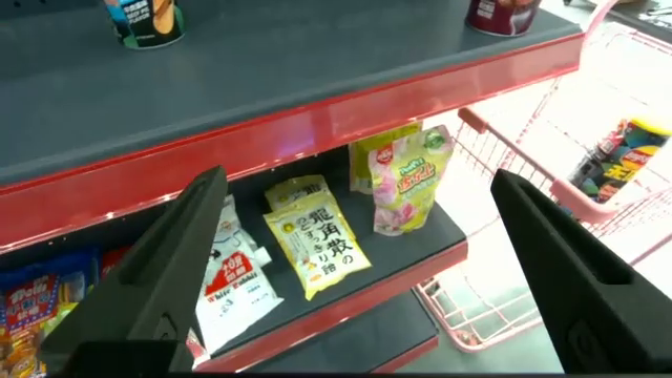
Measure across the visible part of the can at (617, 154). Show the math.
True size ≈ 6.8 cm
Endpoints: (603, 140), (637, 174)
Size in pixels = √((637 - 603)² + (174 - 140)²) = 48 px
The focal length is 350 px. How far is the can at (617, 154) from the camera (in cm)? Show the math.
Depth = focal length × true size / size in pixels = 350 × 6.8 / 48 = 49.6 cm
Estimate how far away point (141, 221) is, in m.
0.645
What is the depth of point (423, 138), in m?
0.603
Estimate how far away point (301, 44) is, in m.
0.324
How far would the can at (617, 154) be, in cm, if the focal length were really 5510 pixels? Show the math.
Depth = focal length × true size / size in pixels = 5510 × 6.8 / 48 = 780.6 cm
